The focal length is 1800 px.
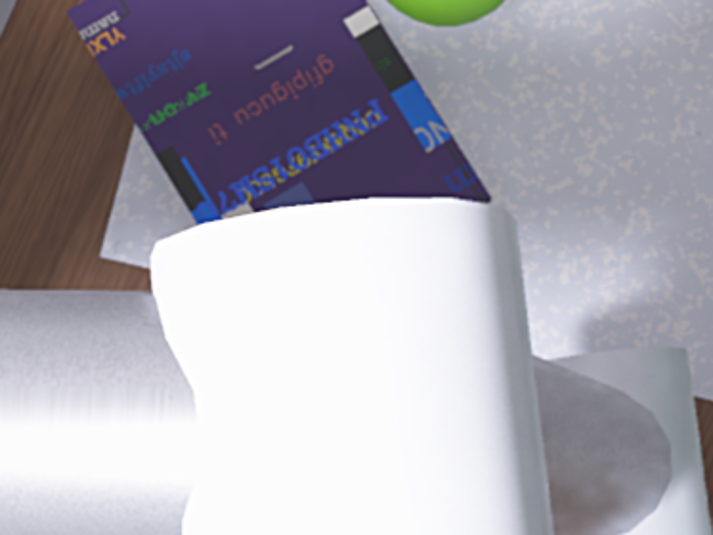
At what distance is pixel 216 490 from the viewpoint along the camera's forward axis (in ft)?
1.163

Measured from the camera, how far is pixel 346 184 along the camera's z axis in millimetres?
892

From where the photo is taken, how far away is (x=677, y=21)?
35.74 inches

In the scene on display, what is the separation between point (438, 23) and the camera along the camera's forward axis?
0.877 metres

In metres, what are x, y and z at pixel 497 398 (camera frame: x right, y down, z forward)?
(0.028, 0.026, 0.358)

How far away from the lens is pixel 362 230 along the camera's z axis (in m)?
0.350

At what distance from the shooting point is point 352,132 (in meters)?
0.896

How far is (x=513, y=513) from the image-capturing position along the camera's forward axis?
0.355m

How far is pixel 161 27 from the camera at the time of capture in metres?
0.908

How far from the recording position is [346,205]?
1.152ft
